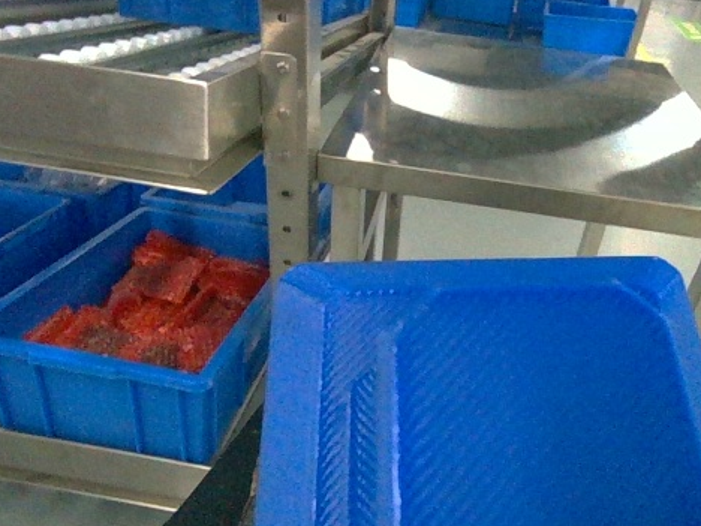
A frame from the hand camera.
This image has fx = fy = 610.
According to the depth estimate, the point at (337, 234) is 30.7 in from the camera.
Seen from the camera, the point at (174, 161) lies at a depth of 22.4 in.
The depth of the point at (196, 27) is 39.1 in.
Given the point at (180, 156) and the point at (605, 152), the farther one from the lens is the point at (605, 152).
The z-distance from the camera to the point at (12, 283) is 44.3 in.
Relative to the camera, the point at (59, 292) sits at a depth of 39.7 in.
